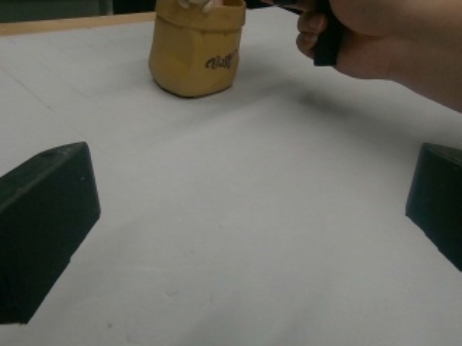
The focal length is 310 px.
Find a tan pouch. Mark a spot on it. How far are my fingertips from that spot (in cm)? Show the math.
Where the fingertips would meet: at (250, 159), depth ≈ 10.8 cm
Tan pouch: at (197, 36), depth ≈ 25.2 cm
Ahead = object depth - fingertip depth = 25.2 - 10.8 = 14.4 cm
Right of the fingertips ≈ -3.7 cm
Down from the fingertips ≈ -10.6 cm
Total distance = √(ahead² + right² + down²) = √(14.4² + (-3.7)² + (-10.6)²) = 18.3 cm
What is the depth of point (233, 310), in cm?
14.1
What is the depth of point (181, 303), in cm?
14.0
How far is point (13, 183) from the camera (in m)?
0.062
